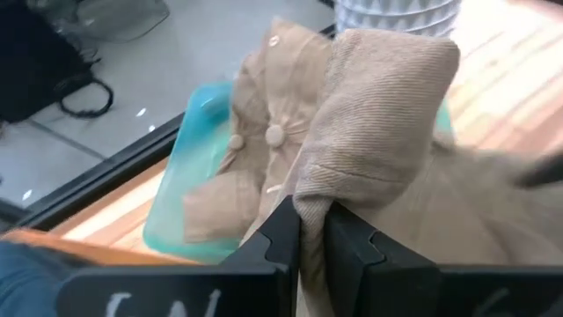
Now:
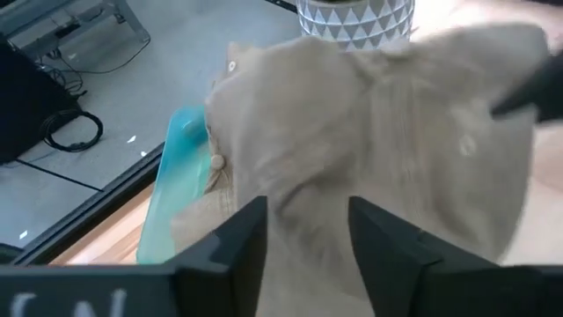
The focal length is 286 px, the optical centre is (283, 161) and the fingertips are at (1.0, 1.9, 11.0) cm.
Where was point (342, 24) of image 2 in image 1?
[384, 14]
